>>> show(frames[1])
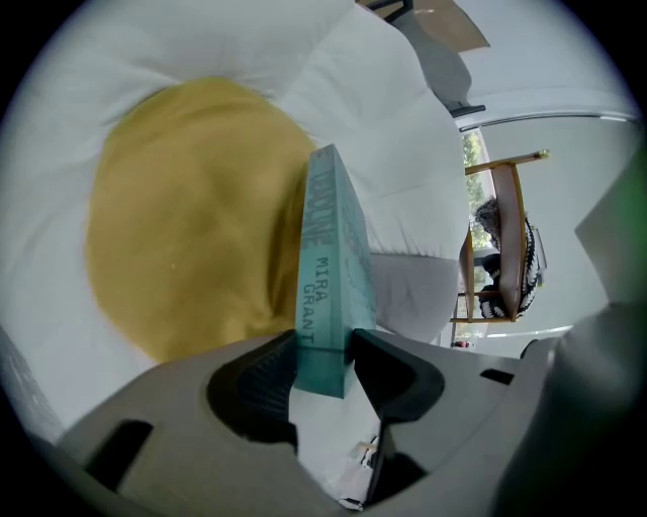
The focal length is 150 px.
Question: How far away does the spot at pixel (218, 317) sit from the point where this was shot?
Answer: Around 10.0 centimetres.

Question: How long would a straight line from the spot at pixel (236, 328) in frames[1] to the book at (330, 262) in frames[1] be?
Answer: Around 9.4 centimetres.

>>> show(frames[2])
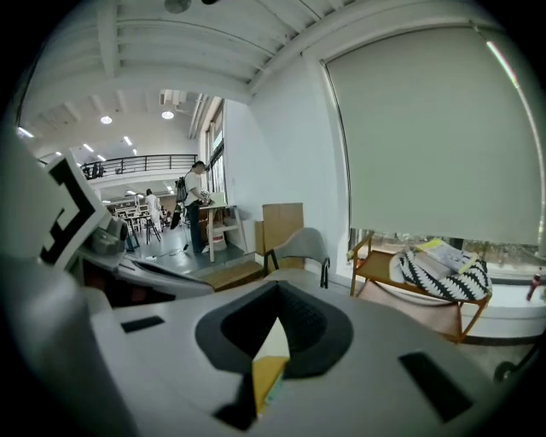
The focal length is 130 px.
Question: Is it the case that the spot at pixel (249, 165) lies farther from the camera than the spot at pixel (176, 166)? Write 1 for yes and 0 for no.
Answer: 0

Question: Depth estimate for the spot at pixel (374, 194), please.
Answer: Around 86.8 centimetres.

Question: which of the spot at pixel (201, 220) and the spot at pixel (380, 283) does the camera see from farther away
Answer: The spot at pixel (201, 220).

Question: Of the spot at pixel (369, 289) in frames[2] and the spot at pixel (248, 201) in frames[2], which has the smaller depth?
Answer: The spot at pixel (369, 289) in frames[2].

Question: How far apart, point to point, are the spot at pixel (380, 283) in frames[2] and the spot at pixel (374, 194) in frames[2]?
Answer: Around 66.6 centimetres.

